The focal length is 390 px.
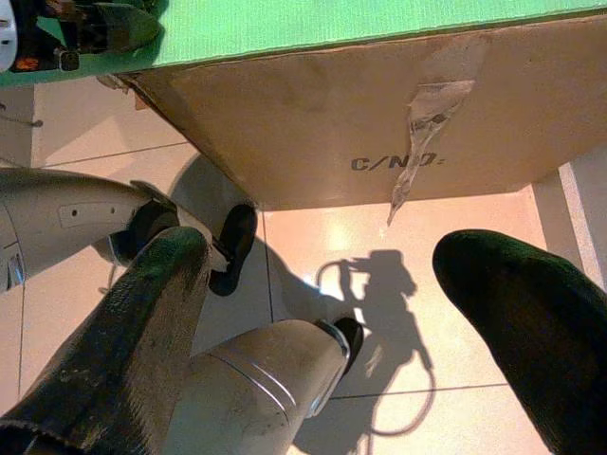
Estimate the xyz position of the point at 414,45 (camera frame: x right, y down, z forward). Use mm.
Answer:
(86, -133, 279)

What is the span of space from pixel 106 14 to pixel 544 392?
0.958 ft

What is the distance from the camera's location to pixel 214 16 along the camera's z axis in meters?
0.291

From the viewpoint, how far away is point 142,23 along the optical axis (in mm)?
271

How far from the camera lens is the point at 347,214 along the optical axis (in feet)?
2.424

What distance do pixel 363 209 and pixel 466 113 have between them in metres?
0.369

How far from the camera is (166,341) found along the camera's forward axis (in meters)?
0.071

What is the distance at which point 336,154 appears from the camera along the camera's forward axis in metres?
0.477

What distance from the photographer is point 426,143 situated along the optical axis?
1.470 feet

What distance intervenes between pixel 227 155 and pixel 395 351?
1.511ft

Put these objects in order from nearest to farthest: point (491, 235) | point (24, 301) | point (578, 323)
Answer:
point (578, 323) → point (491, 235) → point (24, 301)

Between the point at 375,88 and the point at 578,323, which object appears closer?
the point at 578,323

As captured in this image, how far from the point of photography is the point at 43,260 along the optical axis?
0.307 m

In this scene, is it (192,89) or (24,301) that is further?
(24,301)

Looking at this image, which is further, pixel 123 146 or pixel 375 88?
pixel 123 146

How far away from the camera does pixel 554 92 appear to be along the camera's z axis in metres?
0.346

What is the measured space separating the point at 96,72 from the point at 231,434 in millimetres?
276

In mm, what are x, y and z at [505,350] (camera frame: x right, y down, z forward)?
(44, 26, 79)

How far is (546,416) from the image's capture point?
70 mm

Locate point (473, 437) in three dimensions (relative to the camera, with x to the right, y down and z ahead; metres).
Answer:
(0.296, 0.359, 0.638)

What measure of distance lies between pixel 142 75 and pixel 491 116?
0.335m

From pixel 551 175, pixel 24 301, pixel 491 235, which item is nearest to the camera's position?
pixel 491 235

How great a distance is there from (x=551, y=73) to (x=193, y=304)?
1.177ft
